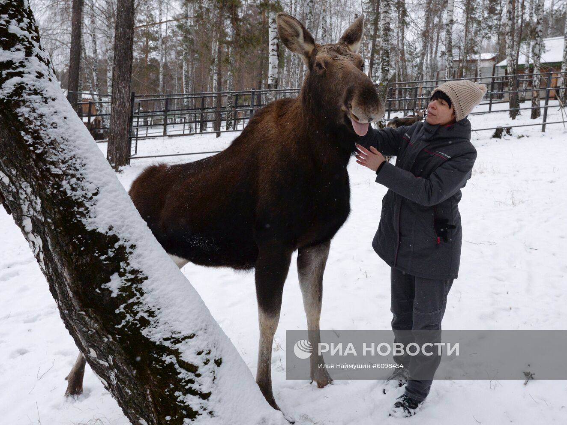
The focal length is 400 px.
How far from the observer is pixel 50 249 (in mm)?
1661

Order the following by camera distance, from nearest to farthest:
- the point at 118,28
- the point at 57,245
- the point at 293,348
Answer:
1. the point at 57,245
2. the point at 293,348
3. the point at 118,28

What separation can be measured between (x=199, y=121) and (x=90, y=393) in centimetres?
1216

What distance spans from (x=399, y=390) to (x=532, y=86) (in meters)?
20.0

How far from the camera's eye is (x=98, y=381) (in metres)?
3.06

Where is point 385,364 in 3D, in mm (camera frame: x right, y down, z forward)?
(808, 1208, 3151)

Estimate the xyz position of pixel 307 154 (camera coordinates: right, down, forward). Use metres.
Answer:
(0.15, -0.37, 2.50)

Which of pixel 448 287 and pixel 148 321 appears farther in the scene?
pixel 448 287

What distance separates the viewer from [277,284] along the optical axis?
2471mm

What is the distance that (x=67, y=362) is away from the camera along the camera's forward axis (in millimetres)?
3334

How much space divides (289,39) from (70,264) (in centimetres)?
189

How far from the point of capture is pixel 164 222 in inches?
113

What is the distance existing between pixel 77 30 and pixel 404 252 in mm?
14601

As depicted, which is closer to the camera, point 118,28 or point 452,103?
point 452,103

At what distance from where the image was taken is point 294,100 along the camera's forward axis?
284 cm

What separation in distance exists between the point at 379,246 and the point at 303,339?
3.56 feet

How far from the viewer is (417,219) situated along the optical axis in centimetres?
254

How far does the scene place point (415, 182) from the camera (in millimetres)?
2323

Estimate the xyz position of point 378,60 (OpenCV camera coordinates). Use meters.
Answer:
(4.57, -7.34, 19.10)

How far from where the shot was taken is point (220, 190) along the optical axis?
2.70m

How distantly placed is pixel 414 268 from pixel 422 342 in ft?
1.69

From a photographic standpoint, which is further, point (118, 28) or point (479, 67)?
point (479, 67)

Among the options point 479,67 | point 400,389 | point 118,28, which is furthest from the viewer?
point 479,67
